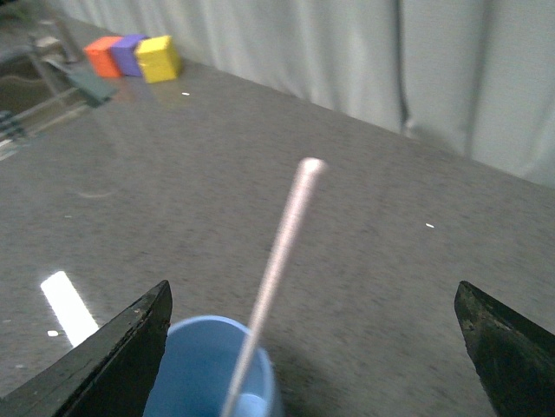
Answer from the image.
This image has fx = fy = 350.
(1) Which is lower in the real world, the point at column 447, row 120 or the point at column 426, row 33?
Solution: the point at column 447, row 120
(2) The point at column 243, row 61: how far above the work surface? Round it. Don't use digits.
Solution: four centimetres
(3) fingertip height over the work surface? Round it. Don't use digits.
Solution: nineteen centimetres
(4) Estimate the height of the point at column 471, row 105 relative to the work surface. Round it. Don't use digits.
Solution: six centimetres
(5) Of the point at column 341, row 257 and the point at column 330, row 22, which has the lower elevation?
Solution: the point at column 341, row 257
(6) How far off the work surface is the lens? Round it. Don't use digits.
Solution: twenty-eight centimetres
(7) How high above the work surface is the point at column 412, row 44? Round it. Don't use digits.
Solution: thirteen centimetres
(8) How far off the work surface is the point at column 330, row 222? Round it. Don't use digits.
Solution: zero centimetres
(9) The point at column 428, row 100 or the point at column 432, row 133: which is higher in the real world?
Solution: the point at column 428, row 100
